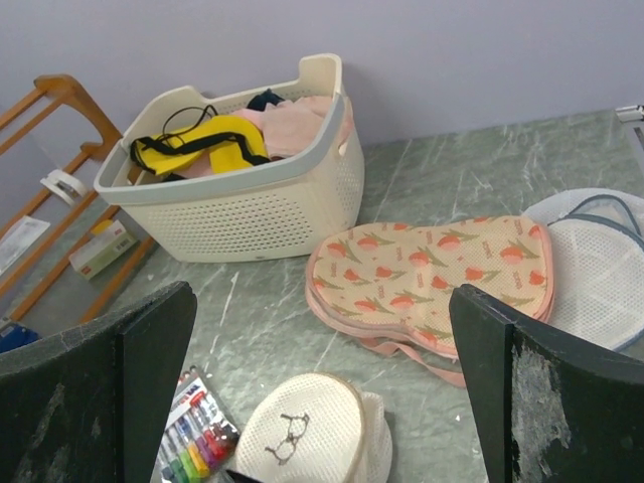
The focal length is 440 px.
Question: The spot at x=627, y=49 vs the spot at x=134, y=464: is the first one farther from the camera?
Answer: yes

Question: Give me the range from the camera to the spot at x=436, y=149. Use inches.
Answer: 29.6

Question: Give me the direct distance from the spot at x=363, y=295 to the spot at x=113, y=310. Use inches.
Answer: 17.9

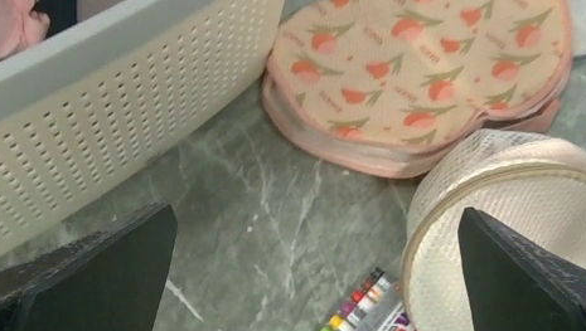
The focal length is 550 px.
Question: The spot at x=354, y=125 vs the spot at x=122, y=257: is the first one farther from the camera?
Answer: yes

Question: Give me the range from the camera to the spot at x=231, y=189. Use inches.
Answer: 17.0

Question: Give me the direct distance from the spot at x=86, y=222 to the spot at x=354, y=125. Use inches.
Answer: 8.3

